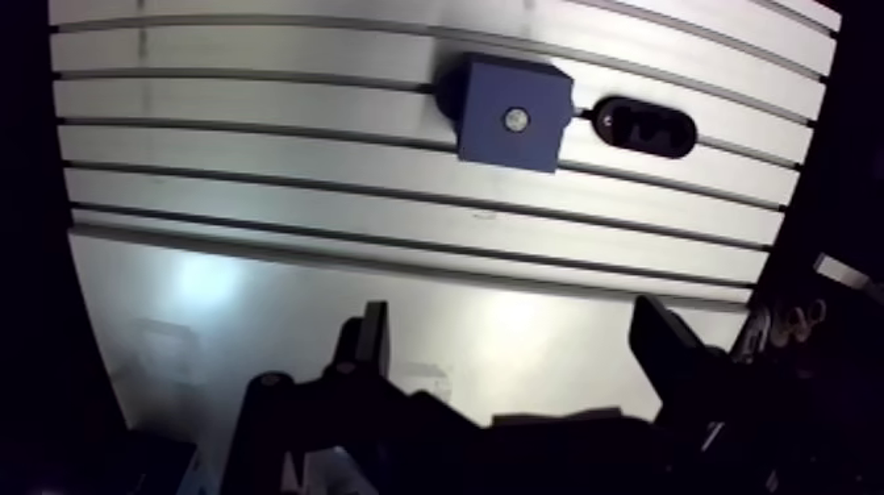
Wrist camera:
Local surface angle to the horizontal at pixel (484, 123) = 2°
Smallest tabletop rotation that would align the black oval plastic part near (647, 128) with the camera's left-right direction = 7°
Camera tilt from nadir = 27°
